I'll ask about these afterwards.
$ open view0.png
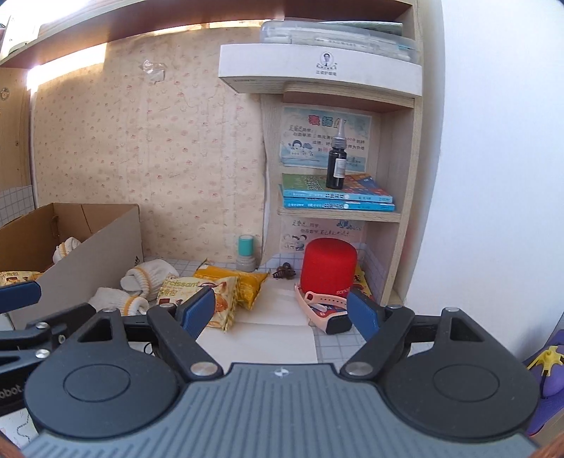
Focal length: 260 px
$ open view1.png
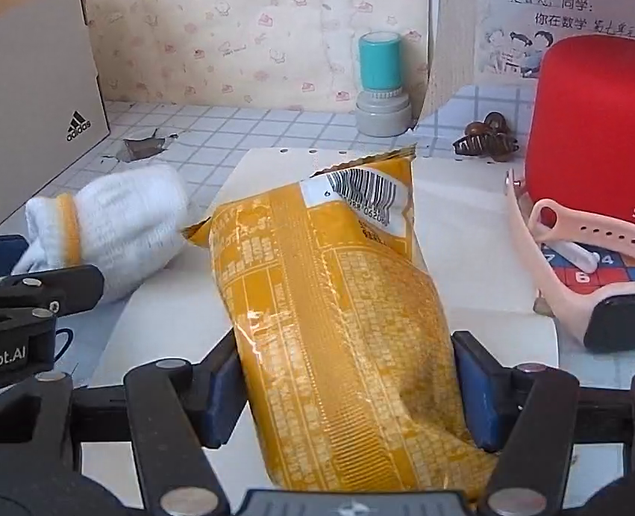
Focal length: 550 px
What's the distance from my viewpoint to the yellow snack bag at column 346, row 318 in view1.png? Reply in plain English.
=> Close to 11.9 cm.
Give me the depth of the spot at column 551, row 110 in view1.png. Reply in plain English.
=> 21.5 cm from the camera.
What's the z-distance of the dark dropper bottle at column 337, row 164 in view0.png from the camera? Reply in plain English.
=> Somewhere near 32.6 cm.
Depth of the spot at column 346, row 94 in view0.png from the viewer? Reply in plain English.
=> Roughly 27.0 cm from the viewpoint.
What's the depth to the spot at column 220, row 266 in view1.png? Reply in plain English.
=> It's roughly 14.5 cm from the lens.
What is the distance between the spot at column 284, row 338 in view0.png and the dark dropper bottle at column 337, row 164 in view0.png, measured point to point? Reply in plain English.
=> Around 23.1 cm.
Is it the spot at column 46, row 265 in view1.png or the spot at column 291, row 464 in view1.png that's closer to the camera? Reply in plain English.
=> That's the spot at column 291, row 464 in view1.png.
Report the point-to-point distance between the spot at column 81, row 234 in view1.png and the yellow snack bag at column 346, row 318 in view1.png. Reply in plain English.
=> Roughly 15.1 cm.
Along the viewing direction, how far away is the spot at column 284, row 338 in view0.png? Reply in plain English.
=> 31.2 cm or so.
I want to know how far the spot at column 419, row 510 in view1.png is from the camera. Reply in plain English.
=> The depth is 5.8 cm.
